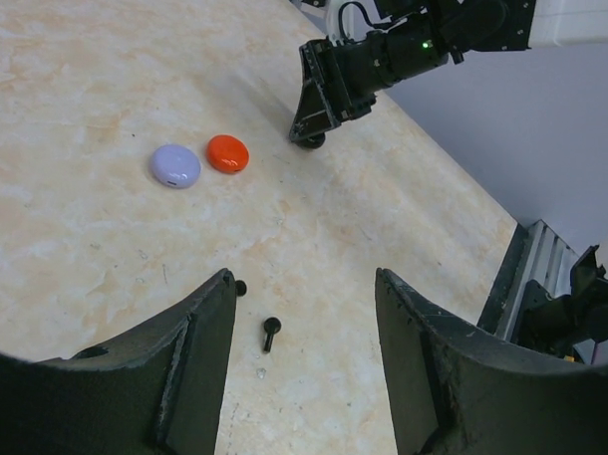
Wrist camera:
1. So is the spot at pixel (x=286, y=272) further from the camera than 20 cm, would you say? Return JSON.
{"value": true}
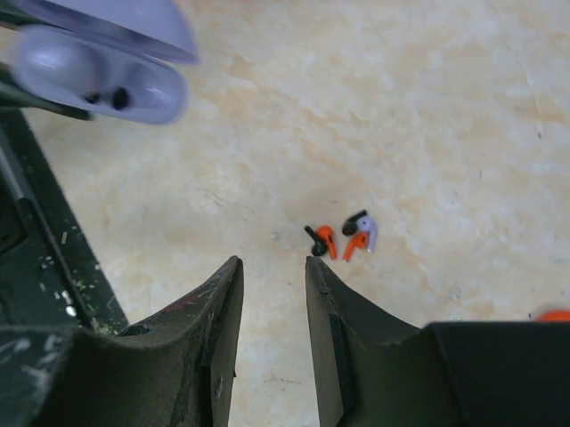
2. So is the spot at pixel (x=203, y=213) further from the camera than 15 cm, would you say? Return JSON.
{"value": true}
